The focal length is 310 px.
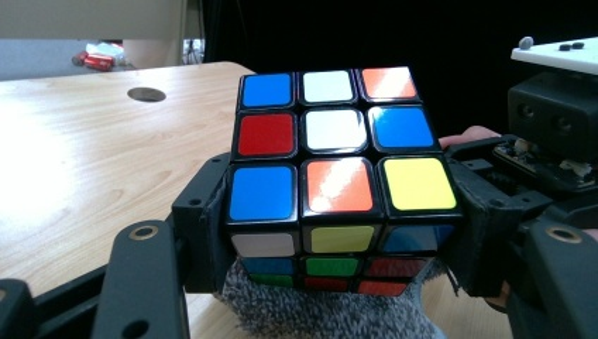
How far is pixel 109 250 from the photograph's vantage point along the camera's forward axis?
0.22 m

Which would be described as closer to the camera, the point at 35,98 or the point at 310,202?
the point at 310,202

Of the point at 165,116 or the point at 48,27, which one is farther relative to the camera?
the point at 48,27

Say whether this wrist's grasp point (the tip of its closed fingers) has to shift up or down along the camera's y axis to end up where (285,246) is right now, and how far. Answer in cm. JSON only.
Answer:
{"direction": "down", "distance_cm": 1.8}

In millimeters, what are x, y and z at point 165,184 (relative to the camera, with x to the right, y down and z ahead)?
(-127, 14, 291)

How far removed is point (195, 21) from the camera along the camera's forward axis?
1735 millimetres

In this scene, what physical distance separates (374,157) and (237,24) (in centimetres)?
149.2

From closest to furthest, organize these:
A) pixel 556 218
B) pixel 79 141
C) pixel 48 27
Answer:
pixel 556 218 < pixel 79 141 < pixel 48 27

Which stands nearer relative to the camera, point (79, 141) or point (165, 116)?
point (79, 141)

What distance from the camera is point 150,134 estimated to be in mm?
351

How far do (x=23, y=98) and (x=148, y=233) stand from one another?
400mm

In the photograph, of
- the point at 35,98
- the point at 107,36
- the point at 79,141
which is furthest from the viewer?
the point at 107,36

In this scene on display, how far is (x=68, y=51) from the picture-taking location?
1763mm

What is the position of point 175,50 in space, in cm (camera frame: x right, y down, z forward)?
(-69.8, -67.6, 172.8)

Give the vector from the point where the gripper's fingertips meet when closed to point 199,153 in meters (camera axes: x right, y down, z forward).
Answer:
(-0.122, -0.020, 0.236)

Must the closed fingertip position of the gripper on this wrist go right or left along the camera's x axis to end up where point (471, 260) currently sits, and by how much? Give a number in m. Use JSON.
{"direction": "right", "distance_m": 0.030}

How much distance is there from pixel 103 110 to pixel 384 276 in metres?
0.39

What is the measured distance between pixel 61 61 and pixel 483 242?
2240mm

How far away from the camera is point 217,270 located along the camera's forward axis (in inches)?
3.02

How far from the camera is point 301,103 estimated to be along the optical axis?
0.307 ft

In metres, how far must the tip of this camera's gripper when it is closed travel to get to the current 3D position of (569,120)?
0.11

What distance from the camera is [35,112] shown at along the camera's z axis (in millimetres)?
328

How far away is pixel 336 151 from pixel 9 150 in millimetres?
330

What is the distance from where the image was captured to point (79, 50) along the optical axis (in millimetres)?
1837

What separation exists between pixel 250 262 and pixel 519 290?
0.219ft

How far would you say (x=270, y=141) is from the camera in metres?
0.09

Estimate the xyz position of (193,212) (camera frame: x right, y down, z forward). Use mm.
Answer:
(-24, 10, 70)
